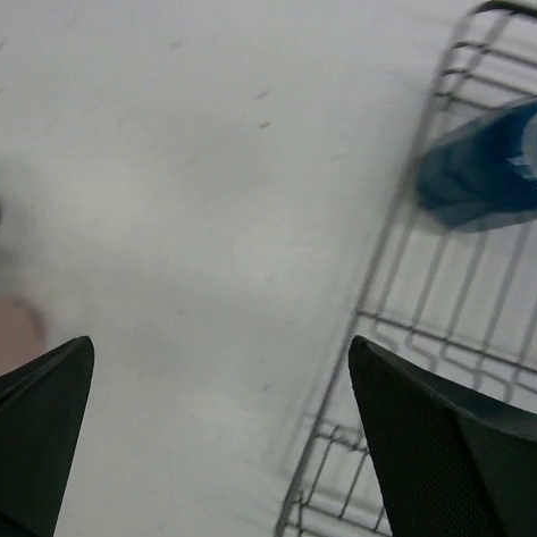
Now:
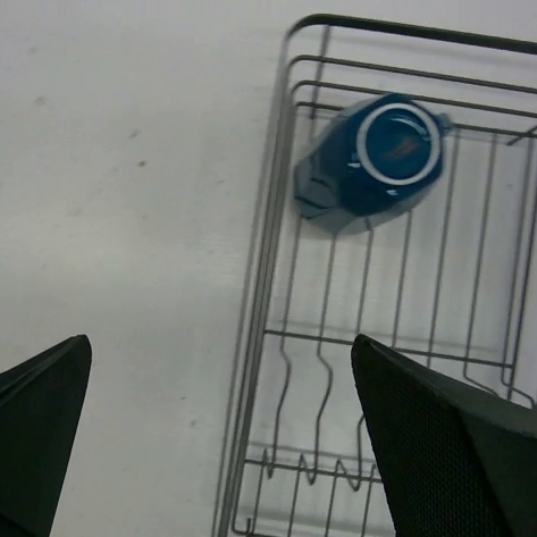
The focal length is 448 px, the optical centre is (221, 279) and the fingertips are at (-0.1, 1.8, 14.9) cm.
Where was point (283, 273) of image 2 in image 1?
[387, 259]
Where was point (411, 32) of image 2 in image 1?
out of view
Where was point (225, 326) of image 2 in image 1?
[320, 299]
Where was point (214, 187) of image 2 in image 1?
[330, 162]
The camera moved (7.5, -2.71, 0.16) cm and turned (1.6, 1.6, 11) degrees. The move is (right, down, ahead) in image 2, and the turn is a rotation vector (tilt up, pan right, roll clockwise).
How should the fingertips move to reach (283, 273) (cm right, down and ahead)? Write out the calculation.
Match in image 1: (387, 259)
Lens distortion: small
With the camera's turn undone = (387, 259) rotated by (-1.6, -1.6, -11) degrees = (367, 242)
Disparity in x = 367 − 283 = 84 px
Pixels from centre = 367 − 221 = 146 px
Depth = (focal length × move right − pixels from centre × move ahead) / disparity = (448 × 7.5 − 146 × 0.16) / 84 = (3360 − 23.36) / 84 = 3336.64 / 84 = 39.7 cm
Right of the camera = (x − centre x) × depth / focal length = (283 − 221) × 39.7 / 448 = 5.5 cm
Down from the camera = (y − centre y) × depth / focal length = (273 − 279) × 39.7 / 448 = -0.5 cm
Offset = (right, down, depth) − fingertips = (5.5, -0.5, 39.7) − (-0.1, 1.8, 14.9) = (5.6, -2.3, 24.8) cm
Would the fingertips close on that exact spot? no
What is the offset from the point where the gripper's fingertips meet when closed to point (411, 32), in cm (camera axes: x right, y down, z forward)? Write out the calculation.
Match in image 1: out of view, so can't triangulate
Depth by eye ≈ 28.1 cm
Right of the camera ≈ 12.1 cm
Down from the camera ≈ -15.7 cm
Offset = (right, down, depth) − fingertips = (12.1, -15.7, 28.1) − (-0.1, 1.8, 14.9) = (12.2, -17.5, 13.2) cm
Would the fingertips close on that exact spot? no
